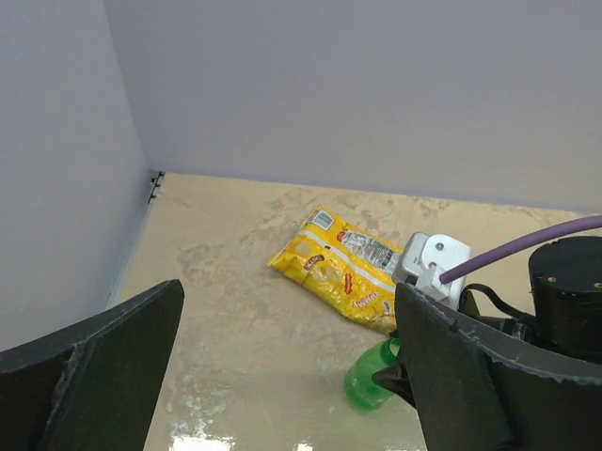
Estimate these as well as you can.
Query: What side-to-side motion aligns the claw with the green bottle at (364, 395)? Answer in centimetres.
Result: Right: 7.7cm
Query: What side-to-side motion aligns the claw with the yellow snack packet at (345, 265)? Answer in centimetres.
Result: Right: 7.2cm
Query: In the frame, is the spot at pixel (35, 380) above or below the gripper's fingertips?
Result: Below
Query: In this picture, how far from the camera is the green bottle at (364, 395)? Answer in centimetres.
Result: 43.6cm
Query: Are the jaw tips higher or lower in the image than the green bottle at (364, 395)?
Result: Higher
